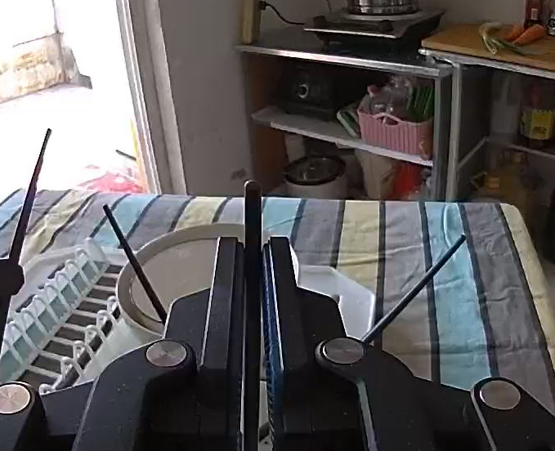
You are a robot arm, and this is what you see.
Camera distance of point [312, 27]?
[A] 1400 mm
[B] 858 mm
A
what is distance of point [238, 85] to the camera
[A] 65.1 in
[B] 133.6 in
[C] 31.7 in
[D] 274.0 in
A
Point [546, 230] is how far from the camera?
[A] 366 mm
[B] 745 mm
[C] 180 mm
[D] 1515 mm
D
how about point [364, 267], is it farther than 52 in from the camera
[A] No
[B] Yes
A
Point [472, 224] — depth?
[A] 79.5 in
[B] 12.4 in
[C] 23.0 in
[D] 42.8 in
C
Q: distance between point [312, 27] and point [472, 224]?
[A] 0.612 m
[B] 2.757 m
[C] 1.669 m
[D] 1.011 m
D
